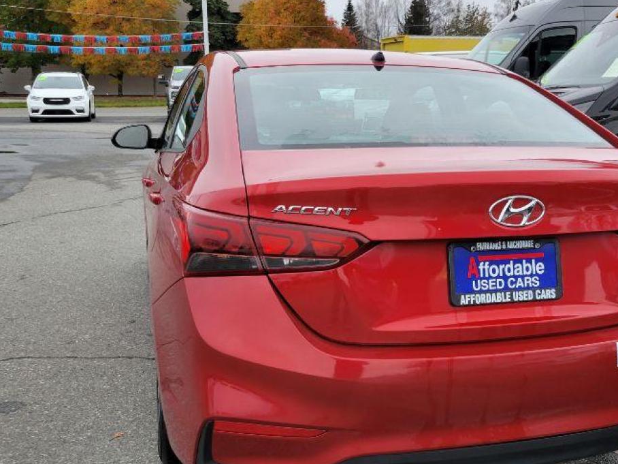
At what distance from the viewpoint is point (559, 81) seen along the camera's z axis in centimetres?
887

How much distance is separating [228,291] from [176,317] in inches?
10.5

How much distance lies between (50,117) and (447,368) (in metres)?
23.9

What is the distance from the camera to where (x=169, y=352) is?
7.54 feet

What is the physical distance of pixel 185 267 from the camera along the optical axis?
6.84ft

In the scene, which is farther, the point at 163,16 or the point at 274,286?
the point at 163,16

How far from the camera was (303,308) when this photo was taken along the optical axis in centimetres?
195

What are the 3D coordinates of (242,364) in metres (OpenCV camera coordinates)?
(-0.17, 0.35, 1.95)

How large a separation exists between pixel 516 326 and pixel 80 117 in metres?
23.5

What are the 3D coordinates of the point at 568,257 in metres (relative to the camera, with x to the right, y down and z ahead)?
(0.73, 0.07, 2.06)

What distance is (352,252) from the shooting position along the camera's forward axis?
1942mm

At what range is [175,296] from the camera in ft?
7.19

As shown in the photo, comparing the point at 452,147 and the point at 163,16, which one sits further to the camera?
the point at 163,16

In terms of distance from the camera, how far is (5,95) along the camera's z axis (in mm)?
51615

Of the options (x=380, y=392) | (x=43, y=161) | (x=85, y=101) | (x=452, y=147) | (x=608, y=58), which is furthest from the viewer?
(x=85, y=101)

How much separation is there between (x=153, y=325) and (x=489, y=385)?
1.19 metres

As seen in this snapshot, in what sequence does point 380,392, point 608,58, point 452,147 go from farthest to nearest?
point 608,58 → point 452,147 → point 380,392

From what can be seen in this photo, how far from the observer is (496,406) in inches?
78.8

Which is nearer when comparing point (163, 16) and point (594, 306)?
point (594, 306)

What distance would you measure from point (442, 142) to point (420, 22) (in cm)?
7766

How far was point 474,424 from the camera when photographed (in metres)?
2.00

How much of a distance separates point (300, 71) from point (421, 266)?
1.32 meters

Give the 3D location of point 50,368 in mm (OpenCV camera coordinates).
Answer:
(-1295, 689, 3841)
